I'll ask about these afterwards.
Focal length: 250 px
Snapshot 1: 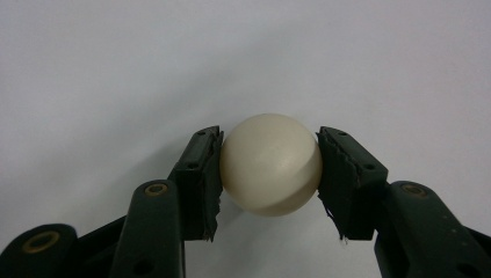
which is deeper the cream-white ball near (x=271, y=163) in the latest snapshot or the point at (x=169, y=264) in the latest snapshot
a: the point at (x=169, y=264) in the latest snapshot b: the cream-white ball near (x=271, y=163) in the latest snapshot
b
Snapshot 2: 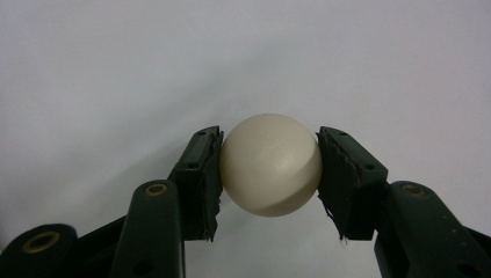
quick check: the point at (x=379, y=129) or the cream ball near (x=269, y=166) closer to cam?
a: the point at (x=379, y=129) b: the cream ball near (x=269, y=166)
b
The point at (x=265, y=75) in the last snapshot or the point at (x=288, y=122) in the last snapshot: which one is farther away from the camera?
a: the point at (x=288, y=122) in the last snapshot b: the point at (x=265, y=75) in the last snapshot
b
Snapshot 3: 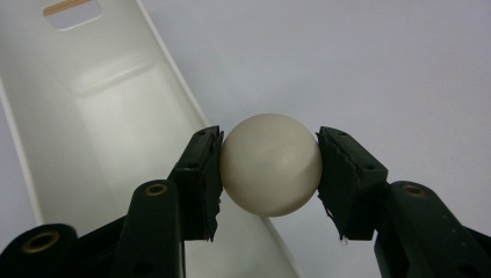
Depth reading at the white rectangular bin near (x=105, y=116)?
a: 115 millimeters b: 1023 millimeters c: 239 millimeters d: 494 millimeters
c
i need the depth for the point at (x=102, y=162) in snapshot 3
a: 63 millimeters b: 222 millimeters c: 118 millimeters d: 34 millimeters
b
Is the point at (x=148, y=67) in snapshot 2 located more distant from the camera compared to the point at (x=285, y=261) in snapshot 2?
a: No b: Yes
b
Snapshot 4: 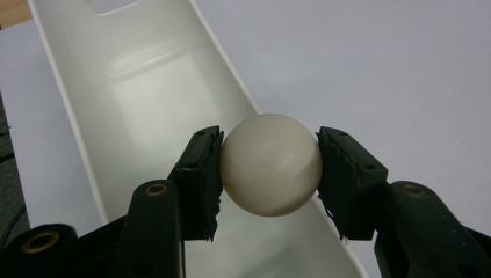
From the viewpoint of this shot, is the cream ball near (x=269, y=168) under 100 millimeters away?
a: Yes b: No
a
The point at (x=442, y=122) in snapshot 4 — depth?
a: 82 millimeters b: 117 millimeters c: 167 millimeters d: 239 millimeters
d
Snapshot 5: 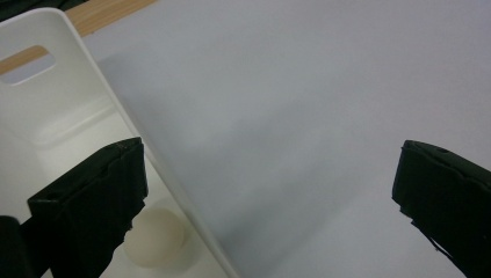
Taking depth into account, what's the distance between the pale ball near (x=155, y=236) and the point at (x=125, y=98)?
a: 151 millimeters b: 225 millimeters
a
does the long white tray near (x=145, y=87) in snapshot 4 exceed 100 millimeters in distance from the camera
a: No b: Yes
b
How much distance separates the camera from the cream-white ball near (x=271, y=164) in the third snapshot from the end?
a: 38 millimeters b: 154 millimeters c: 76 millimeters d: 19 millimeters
c
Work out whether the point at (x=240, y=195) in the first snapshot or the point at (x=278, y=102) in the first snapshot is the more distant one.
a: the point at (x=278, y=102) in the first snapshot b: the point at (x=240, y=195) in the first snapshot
a
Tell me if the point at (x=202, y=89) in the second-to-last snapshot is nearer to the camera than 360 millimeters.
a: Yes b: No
a
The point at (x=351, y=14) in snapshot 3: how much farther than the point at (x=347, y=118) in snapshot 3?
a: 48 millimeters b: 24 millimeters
a
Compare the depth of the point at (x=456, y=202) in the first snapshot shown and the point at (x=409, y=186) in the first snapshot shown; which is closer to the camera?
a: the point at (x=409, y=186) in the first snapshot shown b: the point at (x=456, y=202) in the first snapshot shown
a
